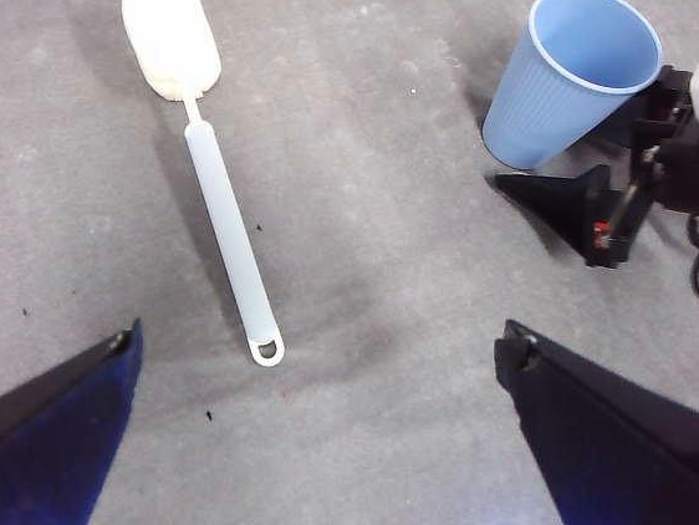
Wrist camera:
[request] How far ahead of the fingertips is the ribbed blue cup, measured along the gripper's pointing direction in centimetres? Digits only.
[reply] 26.8
[request] How far ahead of the fingertips is the brush handle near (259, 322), measured along the gripper's pointing direction in centimetres? Digits only.
[reply] 18.3
[request] The ribbed blue cup: left or right of the hand?
[reply] right
[request] How far above or below the gripper's pointing line does the ribbed blue cup sit in the in-hand camera in centimetres? Digits only. Use signs: + is down.
[reply] -5.0
[request] Where does the brush handle sit laterally compared with the fingertips in centimetres? Digits only. Positive means right.
[reply] -3.8
